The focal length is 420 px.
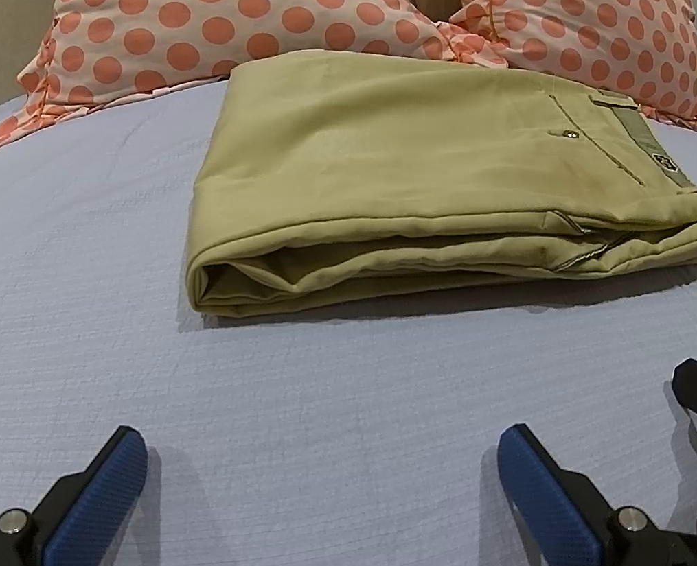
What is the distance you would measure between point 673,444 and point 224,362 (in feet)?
0.54

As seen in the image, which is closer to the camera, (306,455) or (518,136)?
(306,455)

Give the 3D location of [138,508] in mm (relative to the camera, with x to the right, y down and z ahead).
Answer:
(-58, 62, 94)

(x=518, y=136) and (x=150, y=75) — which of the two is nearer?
(x=518, y=136)

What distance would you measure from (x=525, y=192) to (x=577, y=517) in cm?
12.3

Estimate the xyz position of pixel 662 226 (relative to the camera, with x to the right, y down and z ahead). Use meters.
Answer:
(0.153, -0.031, 0.163)

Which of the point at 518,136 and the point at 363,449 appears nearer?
the point at 363,449

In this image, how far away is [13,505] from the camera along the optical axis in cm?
8.5

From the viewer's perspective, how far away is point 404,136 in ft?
0.70

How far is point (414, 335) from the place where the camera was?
144mm

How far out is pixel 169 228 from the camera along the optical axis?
0.597 feet

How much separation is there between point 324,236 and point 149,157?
16.9cm

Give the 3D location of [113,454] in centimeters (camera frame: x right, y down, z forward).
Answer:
(-5.5, 4.0, 8.3)

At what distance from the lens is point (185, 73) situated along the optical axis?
326mm

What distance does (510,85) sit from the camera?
0.920ft

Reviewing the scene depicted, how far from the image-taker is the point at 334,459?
0.11 m

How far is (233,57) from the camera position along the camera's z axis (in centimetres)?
33.2

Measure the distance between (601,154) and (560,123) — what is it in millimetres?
46

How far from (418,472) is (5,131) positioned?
1.501ft

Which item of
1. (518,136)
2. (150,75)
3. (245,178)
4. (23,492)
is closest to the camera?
(23,492)

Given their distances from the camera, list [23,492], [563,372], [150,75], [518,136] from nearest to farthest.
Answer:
[23,492] < [563,372] < [518,136] < [150,75]

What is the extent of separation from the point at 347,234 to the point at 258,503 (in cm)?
8.5

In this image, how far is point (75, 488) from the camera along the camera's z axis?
0.219 ft
